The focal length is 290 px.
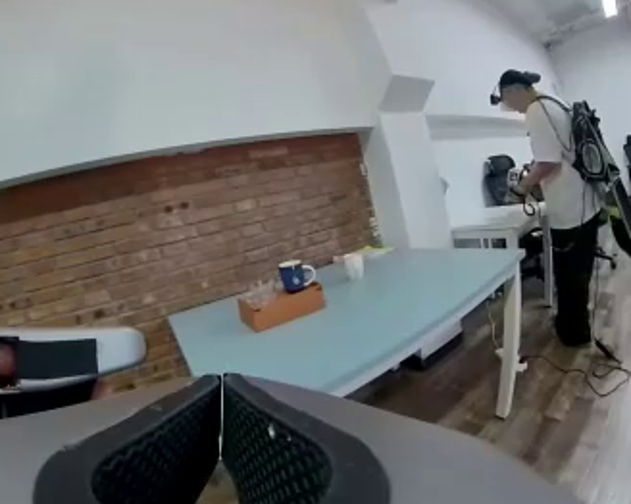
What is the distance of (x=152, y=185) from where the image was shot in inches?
40.50

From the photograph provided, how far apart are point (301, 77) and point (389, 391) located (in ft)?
5.476

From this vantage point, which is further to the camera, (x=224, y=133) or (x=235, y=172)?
(x=235, y=172)

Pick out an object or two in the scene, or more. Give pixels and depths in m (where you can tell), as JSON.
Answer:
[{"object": "box", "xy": [283, 306], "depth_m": 0.856}, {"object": "person", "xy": [555, 210]}]

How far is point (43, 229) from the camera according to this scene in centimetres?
77.9

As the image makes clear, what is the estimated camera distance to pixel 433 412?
1.367 meters

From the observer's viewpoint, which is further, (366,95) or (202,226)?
(366,95)

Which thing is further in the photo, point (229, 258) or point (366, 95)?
point (366, 95)

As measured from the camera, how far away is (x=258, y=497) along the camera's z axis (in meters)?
0.079

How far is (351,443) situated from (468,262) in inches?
45.86

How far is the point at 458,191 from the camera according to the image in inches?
88.54

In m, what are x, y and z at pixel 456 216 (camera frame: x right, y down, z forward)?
(1.069, -0.254, 2.224)

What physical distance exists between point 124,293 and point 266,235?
0.677m

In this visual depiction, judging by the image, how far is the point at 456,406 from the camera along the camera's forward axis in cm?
137.0

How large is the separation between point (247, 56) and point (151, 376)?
147.1 cm

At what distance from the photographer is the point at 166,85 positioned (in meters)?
0.929

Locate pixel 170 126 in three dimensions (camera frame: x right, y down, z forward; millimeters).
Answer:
(-526, -486, 946)

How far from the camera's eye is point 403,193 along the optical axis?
1.575 meters
